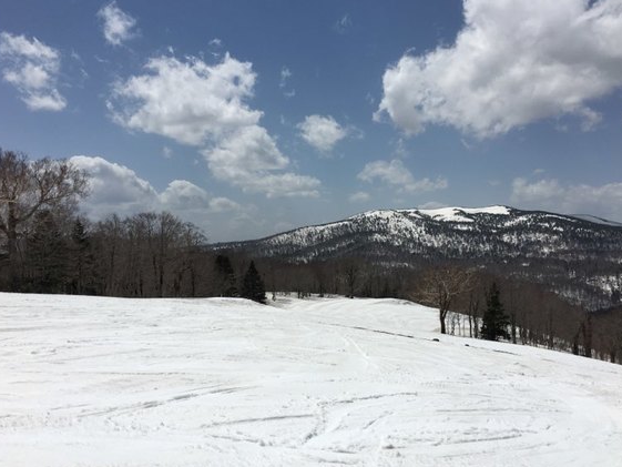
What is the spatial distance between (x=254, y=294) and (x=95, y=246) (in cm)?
2744

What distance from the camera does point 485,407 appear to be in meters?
10.7

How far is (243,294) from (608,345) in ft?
186

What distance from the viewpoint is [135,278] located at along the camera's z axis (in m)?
56.7

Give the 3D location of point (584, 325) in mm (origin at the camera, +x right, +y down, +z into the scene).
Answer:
(35946, 12092, 57087)

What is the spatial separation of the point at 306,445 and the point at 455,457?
258 cm

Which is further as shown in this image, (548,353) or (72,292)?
(72,292)

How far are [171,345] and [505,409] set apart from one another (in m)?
10.8

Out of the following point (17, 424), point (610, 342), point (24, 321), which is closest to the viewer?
point (17, 424)

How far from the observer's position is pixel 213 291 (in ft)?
224

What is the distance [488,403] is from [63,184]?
40.0 meters

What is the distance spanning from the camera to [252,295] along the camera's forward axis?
247ft

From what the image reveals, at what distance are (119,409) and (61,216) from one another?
43307 millimetres

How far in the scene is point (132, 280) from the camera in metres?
56.5

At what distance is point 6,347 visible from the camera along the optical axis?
546 inches

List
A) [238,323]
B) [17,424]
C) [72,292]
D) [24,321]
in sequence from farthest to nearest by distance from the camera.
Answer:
[72,292], [238,323], [24,321], [17,424]

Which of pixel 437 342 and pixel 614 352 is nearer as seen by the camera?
pixel 437 342

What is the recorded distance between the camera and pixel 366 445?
25.6ft

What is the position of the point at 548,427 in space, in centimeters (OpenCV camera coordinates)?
(526, 430, 964)

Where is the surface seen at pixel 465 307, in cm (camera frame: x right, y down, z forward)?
(2700, 1303, 7695)

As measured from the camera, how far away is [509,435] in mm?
8879

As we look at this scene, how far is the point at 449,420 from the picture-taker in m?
9.47
